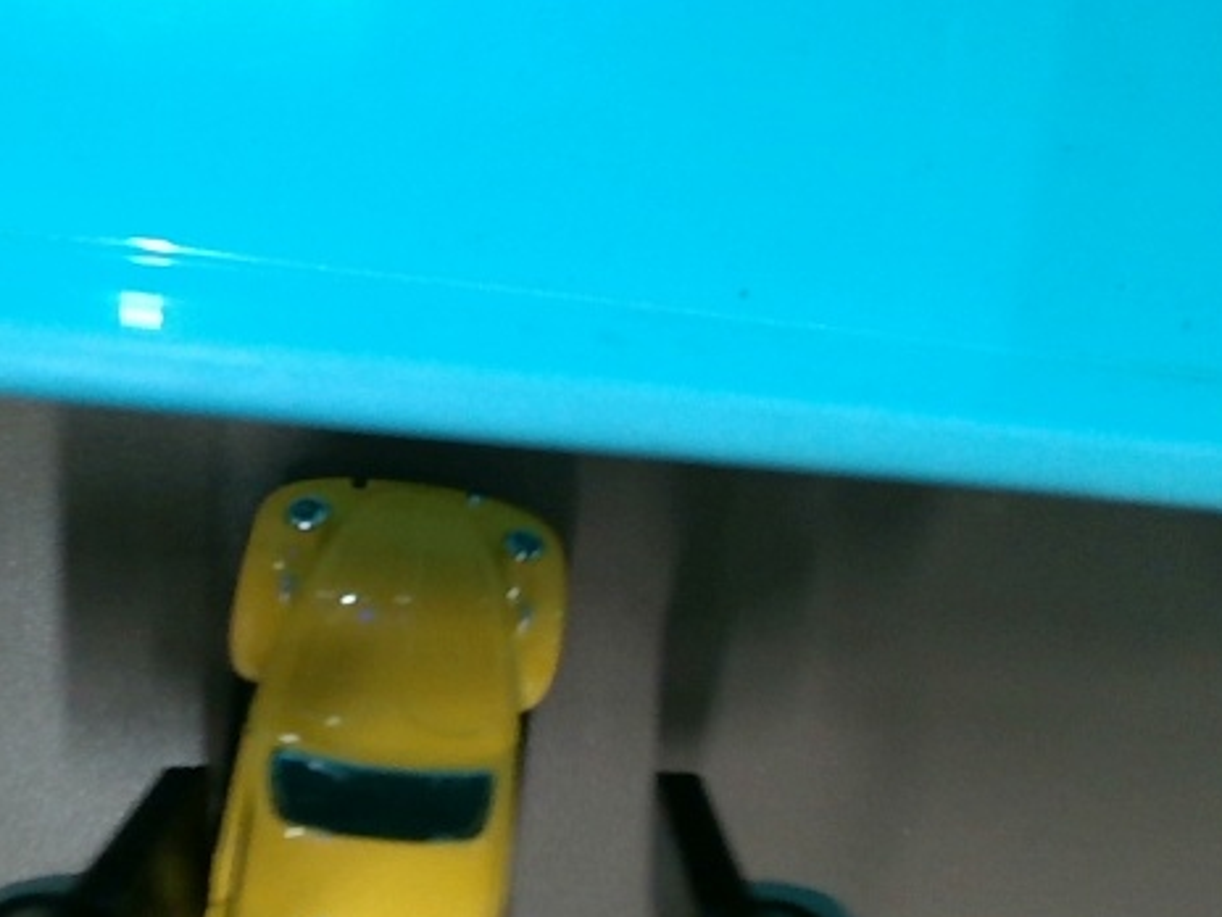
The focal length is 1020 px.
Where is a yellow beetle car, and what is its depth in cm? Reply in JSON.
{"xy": [398, 617], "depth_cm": 13.2}
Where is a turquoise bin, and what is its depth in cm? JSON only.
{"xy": [849, 138], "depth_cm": 15.9}
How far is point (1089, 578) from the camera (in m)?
0.17
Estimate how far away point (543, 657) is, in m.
0.15
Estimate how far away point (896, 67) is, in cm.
15.8
